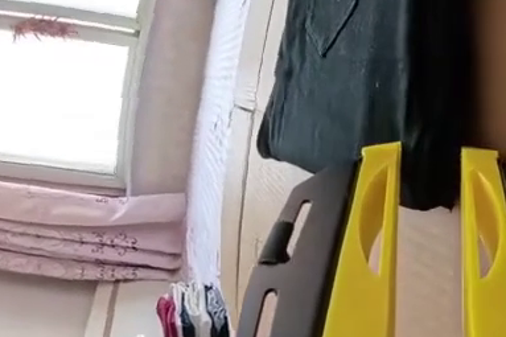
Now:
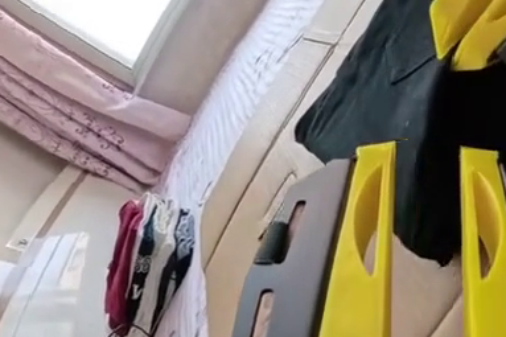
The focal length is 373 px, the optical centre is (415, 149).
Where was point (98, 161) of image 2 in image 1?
[123, 268]
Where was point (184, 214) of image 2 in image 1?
[209, 289]
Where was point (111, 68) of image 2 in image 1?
[98, 181]
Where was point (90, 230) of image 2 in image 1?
[143, 331]
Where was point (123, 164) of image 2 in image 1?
[146, 260]
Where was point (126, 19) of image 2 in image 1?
[91, 131]
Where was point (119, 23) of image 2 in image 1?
[87, 138]
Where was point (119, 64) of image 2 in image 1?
[103, 174]
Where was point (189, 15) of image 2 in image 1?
[144, 103]
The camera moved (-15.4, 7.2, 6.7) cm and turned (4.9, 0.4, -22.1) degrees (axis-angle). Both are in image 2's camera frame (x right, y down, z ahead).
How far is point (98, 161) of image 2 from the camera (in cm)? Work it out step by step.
Same point in image 1: (123, 268)
Lens distortion: too large to triangulate
Depth ≈ 185.2 cm
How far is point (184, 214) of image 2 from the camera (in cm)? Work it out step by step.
Same point in image 1: (209, 289)
Lens distortion: too large to triangulate
Depth ≈ 105.3 cm
